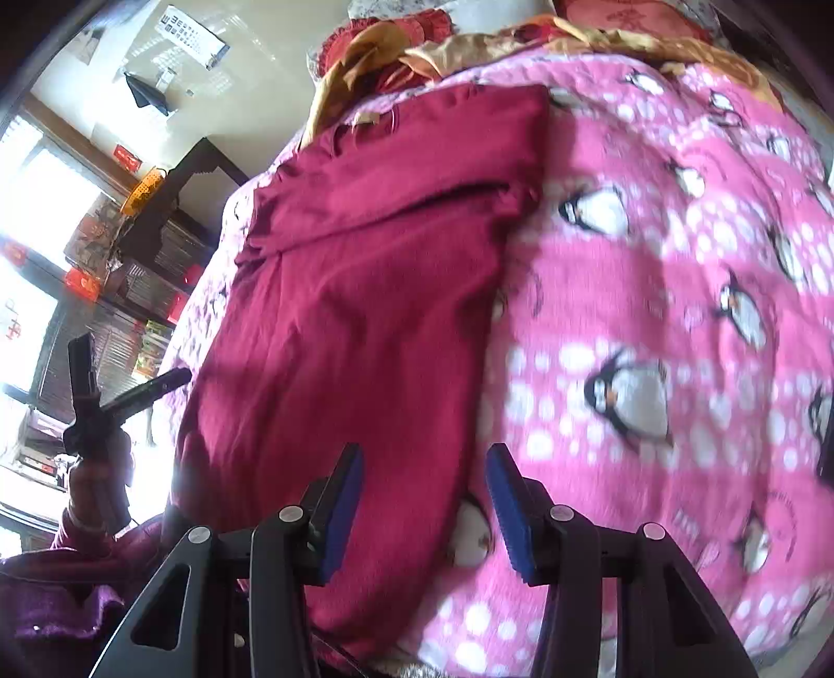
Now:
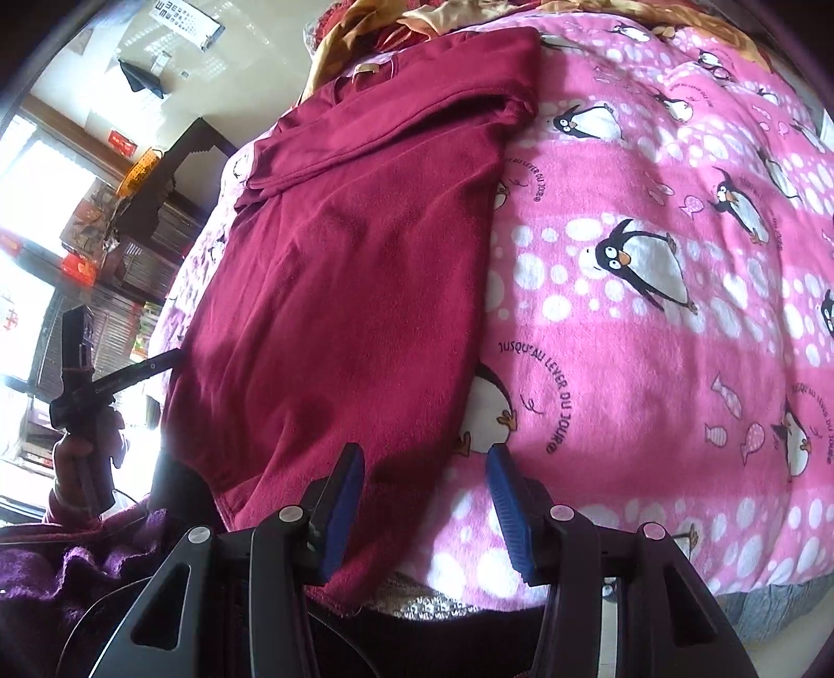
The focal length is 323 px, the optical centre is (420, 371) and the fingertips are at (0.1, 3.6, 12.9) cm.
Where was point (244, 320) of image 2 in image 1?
[249, 395]
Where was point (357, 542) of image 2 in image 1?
[362, 626]
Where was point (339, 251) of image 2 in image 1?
[339, 344]
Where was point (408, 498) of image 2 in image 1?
[404, 595]
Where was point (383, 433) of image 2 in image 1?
[383, 544]
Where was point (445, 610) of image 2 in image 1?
[431, 675]
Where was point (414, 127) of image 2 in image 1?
[414, 206]
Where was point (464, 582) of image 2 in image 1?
[446, 660]
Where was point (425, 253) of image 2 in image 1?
[422, 371]
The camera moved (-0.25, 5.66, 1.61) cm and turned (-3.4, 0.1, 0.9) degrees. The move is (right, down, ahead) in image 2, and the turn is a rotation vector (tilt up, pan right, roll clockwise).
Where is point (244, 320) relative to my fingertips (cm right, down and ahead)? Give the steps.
Same point in image 1: (249, 395)
Lens distortion: too large to triangulate
Depth by eye: about 26.2 cm
Right of the camera: about -16.1 cm
Down from the camera: about -4.6 cm
Offset = (right, down, depth) - fingertips = (-16.1, -4.6, 26.2) - (0.1, 3.6, 12.9) = (-16.2, -8.2, 13.3) cm
Between the fingers? no
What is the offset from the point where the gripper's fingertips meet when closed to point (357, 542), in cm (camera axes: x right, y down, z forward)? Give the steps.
Same point in image 1: (362, 626)
Lens distortion: too large to triangulate
Depth by eye: about 12.5 cm
Right of the camera: about -2.7 cm
Down from the camera: about 7.5 cm
Offset = (right, down, depth) - fingertips = (-2.7, 7.5, 12.5) - (0.1, 3.6, 12.9) = (-2.8, 3.9, -0.4) cm
Between the fingers? no
